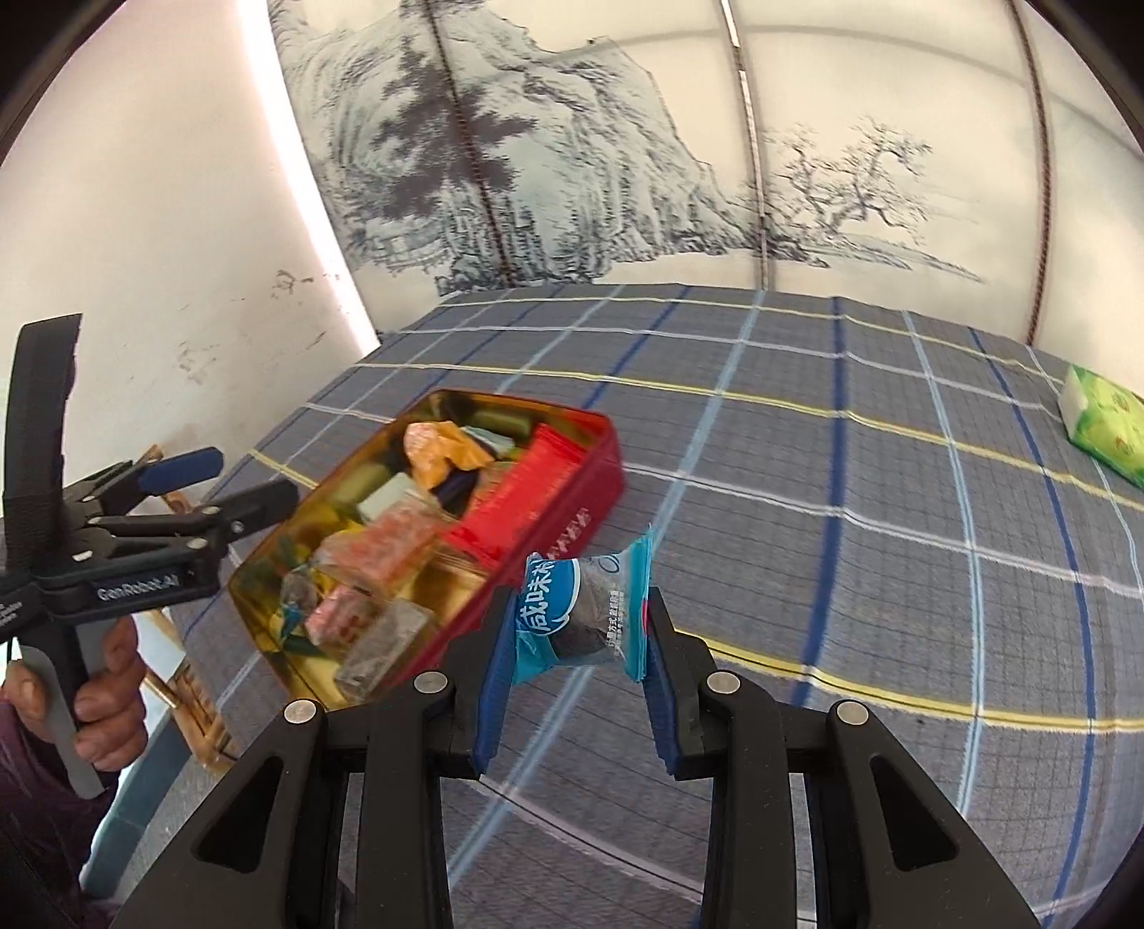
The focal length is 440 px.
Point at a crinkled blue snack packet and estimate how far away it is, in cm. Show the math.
Pixel: (581, 611)
Endpoints: (517, 604), (645, 610)
Size in the image = sqrt((645 - 517)**2 + (610 - 604)**2) = 128 px
Actual size ~ 3.3 cm
Distance = focal length * actual size / size in the image = 440 * 3.3 / 128 = 11.3 cm
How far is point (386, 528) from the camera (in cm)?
25.0
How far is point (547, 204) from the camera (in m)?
0.68
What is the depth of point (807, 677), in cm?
17.1
